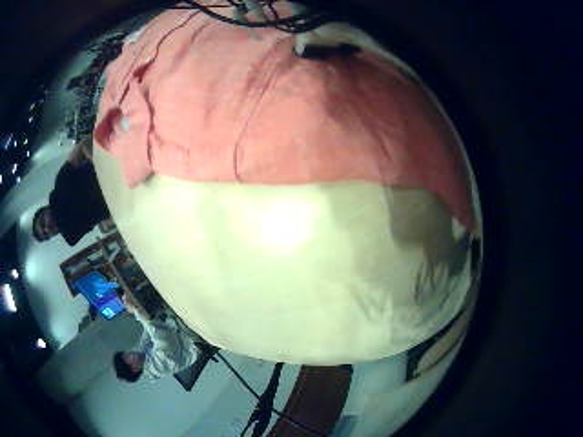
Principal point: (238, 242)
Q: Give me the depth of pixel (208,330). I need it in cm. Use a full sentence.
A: Pixel (208,330) has a depth from the camera of 25.5 centimetres.
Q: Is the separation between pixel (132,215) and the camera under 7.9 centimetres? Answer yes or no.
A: no
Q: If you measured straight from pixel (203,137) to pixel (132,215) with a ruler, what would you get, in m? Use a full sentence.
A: The actual distance between pixel (203,137) and pixel (132,215) is close to 0.209 metres.
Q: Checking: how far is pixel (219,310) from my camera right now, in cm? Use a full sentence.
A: In camera coordinates, pixel (219,310) has a depth of 17.5 centimetres.
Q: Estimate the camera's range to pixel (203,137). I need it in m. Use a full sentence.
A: The estimated depth of pixel (203,137) from the camera is 0.070 metres.
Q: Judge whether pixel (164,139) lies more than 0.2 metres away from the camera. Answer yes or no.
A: no
